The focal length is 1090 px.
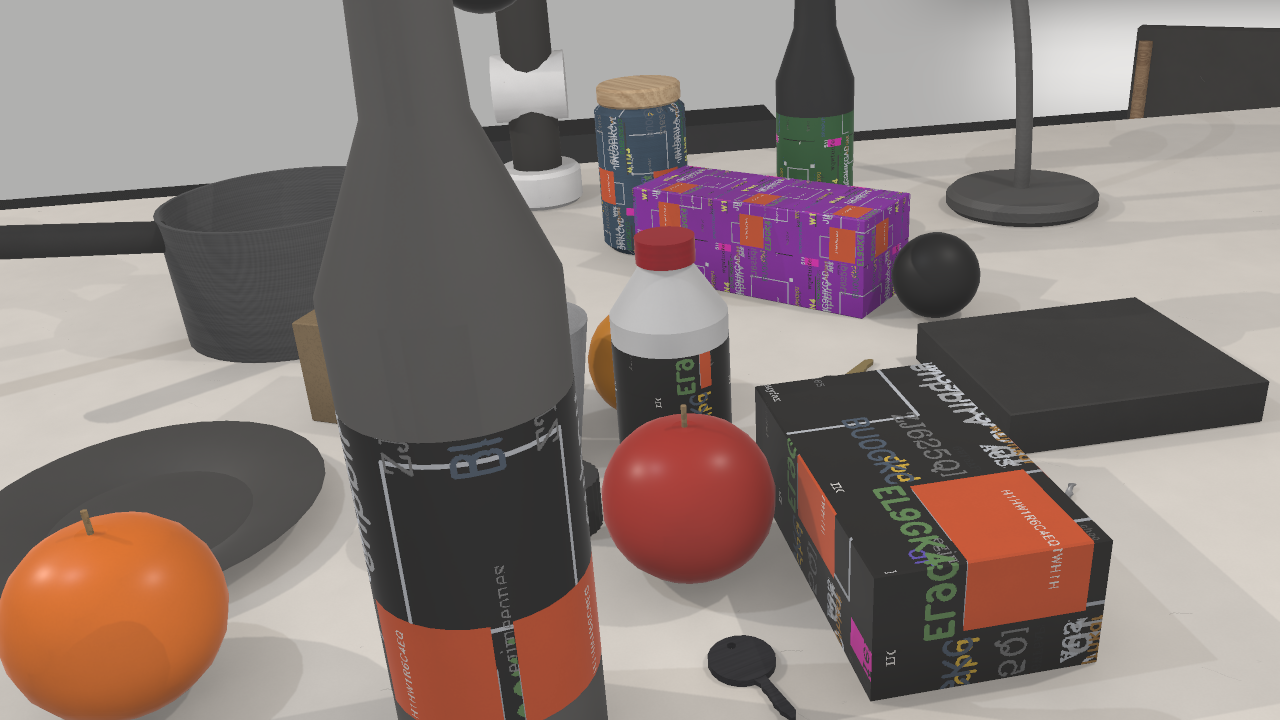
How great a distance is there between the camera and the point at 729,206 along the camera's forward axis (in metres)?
0.789

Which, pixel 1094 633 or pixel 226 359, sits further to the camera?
pixel 226 359

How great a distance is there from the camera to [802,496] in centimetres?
47.7

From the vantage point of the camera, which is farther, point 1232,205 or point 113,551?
point 1232,205

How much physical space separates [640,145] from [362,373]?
587 mm

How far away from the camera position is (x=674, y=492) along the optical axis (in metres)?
0.455

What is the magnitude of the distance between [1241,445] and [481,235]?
45.5 centimetres

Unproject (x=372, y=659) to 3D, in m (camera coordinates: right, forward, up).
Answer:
(-0.113, 0.460, -0.127)

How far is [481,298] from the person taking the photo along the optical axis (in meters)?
0.303

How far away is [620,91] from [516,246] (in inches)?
22.49

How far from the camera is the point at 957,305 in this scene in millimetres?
726

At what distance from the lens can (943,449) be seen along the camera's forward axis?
47.2 centimetres

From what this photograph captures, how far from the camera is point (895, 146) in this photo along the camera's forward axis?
118.3 centimetres

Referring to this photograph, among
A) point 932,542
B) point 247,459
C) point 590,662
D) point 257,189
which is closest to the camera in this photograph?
point 590,662

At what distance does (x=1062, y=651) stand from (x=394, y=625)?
0.838ft

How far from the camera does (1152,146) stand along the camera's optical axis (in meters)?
1.116

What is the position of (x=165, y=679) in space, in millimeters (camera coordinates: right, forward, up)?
(-180, 413, -121)
